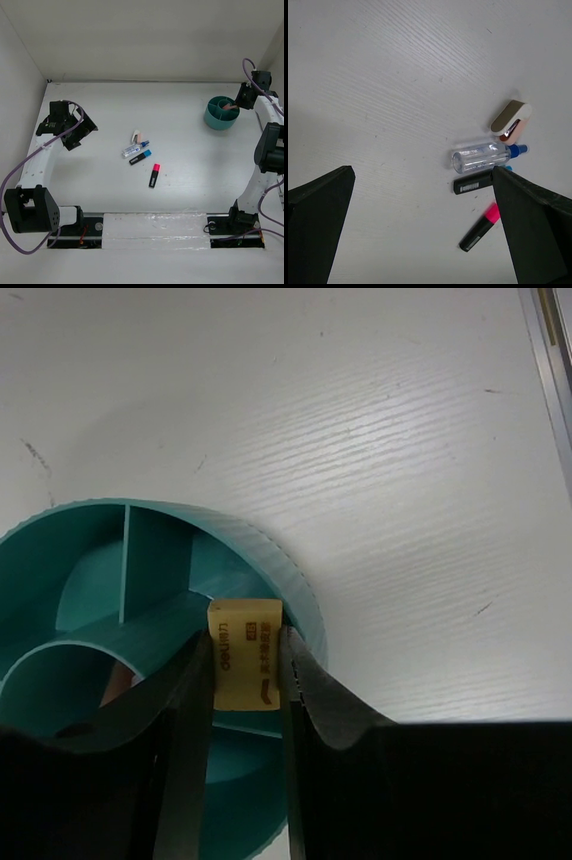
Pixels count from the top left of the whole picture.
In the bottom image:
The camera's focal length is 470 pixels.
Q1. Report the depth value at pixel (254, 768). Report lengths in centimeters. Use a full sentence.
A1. Measured from the camera, pixel (254, 768) is 23.2 cm away.

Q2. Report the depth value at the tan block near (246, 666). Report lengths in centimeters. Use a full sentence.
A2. Measured from the camera, the tan block near (246, 666) is 14.3 cm away.

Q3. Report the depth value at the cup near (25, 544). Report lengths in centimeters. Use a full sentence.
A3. Measured from the camera, the cup near (25, 544) is 18.0 cm away.

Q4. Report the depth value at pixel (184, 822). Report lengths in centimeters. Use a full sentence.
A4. Measured from the camera, pixel (184, 822) is 8.8 cm away.

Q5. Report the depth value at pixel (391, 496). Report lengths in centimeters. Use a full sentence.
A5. Measured from the camera, pixel (391, 496) is 23.6 cm away.

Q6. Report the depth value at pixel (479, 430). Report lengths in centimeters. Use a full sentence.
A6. Measured from the camera, pixel (479, 430) is 22.6 cm away.

